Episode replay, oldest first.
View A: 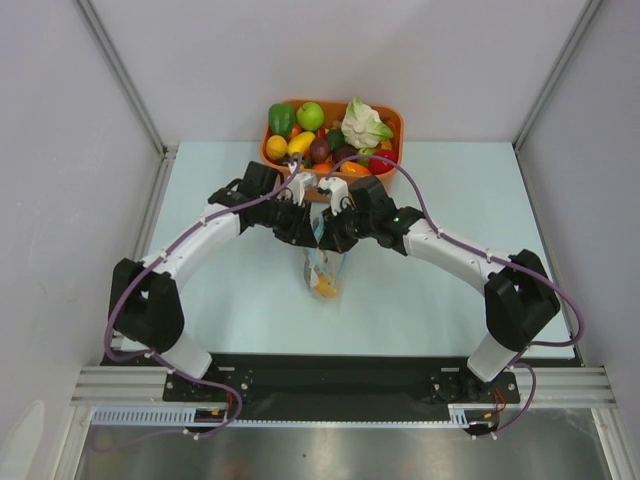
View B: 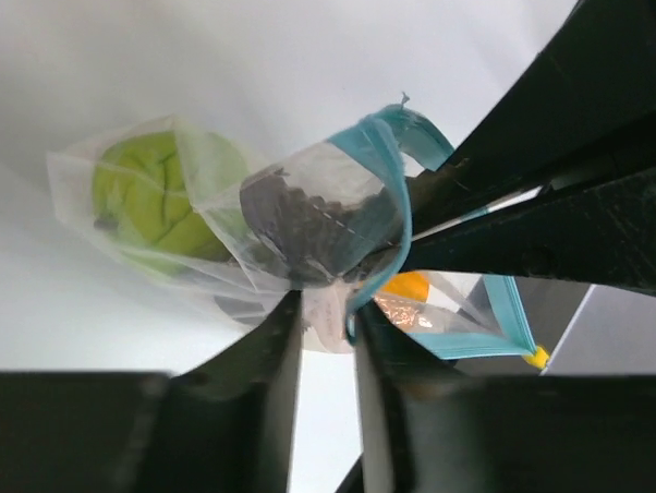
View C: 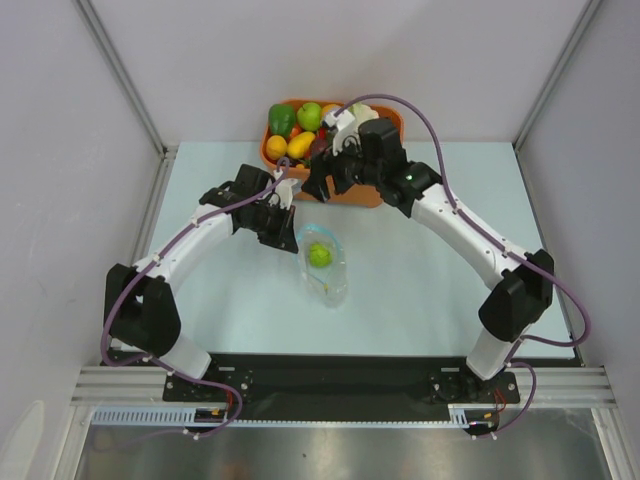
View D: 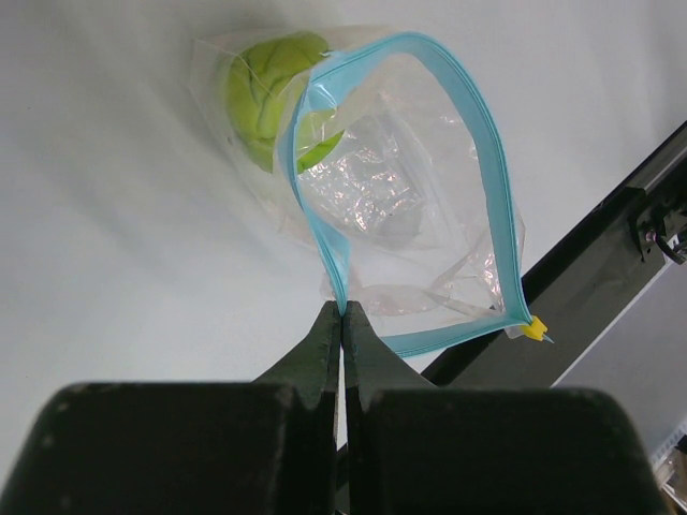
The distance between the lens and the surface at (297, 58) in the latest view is 19.8 cm.
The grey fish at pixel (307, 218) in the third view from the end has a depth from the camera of 12.4 cm.
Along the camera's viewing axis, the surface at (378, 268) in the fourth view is 29.8 cm out.
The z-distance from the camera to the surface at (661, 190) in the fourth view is 43.2 cm.
